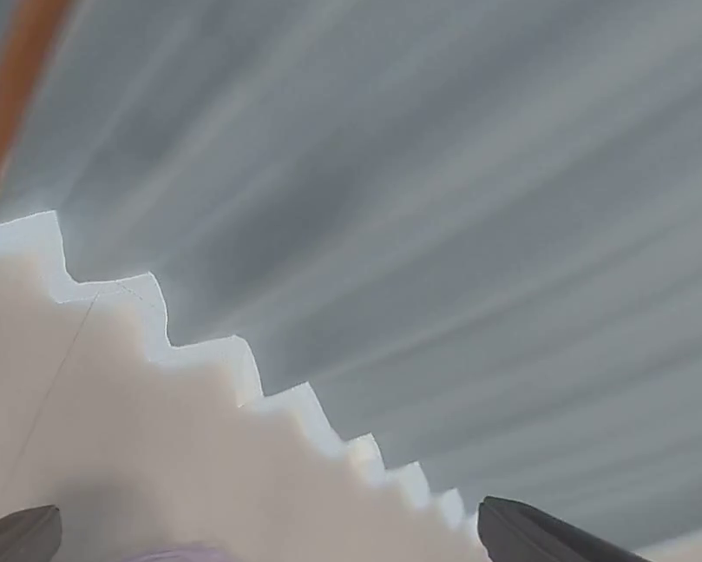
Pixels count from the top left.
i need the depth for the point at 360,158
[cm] 53.2 cm
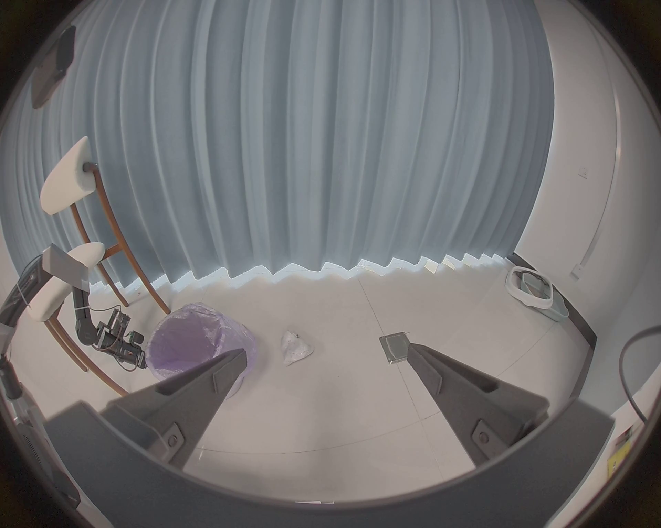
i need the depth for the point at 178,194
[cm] 57.2 cm
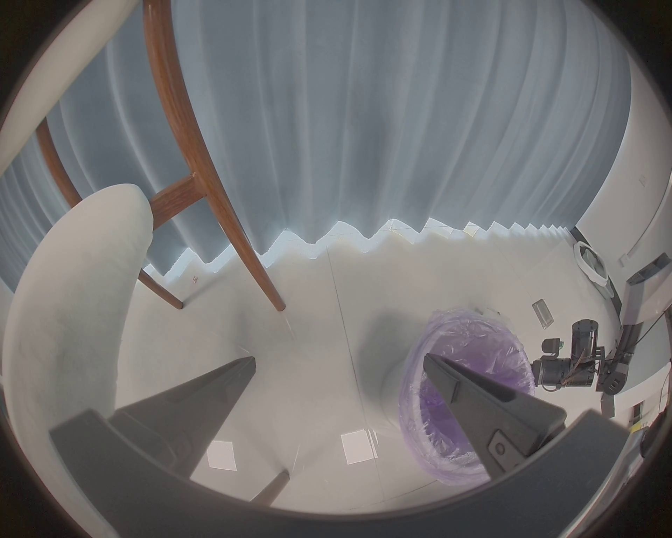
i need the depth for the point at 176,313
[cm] 45.2 cm
